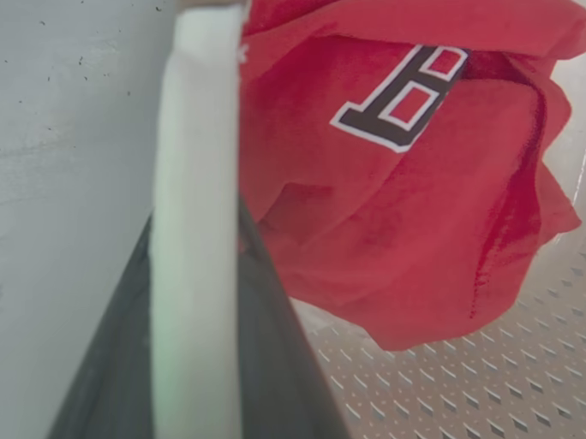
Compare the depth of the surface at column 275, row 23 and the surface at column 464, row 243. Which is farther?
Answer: surface at column 464, row 243
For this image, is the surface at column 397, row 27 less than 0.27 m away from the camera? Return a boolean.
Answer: True
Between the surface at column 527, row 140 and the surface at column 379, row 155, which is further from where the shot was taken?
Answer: surface at column 527, row 140
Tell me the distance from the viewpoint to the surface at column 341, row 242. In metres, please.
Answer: 0.169
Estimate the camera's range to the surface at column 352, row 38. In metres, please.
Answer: 0.156
